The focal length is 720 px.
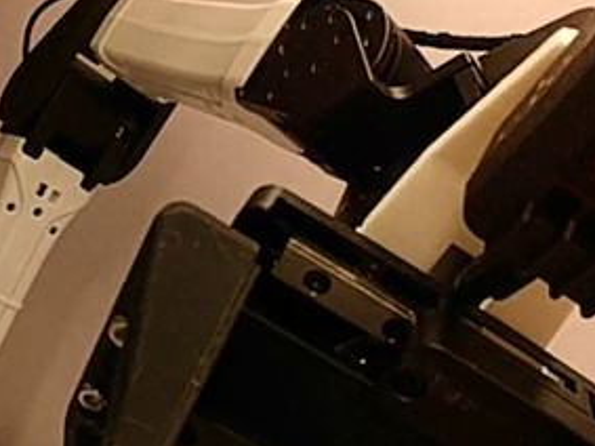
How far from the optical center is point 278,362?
15.5cm

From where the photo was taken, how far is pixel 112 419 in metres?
0.10

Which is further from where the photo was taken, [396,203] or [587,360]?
[587,360]

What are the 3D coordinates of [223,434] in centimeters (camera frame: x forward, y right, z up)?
(15.6, -1.6, -4.7)

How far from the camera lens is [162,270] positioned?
121 mm

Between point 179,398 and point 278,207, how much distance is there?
55 mm

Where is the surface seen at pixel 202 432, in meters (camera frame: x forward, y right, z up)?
(0.156, -0.021, -0.047)

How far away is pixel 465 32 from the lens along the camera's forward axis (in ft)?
1.87

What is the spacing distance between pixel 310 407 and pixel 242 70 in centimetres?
18.1

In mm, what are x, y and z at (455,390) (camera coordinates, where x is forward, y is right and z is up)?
(141, 32, -33)

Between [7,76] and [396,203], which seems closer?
[396,203]

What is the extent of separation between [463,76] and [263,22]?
10.9 cm

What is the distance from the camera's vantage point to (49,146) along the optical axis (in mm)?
430

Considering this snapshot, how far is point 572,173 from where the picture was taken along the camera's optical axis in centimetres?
11.2

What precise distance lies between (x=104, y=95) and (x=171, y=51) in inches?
3.40

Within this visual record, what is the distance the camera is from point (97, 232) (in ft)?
2.03

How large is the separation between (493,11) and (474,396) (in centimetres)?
49.2

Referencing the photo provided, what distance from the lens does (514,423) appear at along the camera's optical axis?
14.1 cm

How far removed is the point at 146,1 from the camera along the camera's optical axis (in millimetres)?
404

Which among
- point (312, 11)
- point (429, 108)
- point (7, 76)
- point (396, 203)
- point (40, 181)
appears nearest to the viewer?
point (396, 203)

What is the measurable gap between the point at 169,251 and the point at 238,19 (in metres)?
0.23

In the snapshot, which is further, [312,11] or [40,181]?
[40,181]

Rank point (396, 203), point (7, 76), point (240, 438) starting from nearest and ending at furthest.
point (240, 438)
point (396, 203)
point (7, 76)
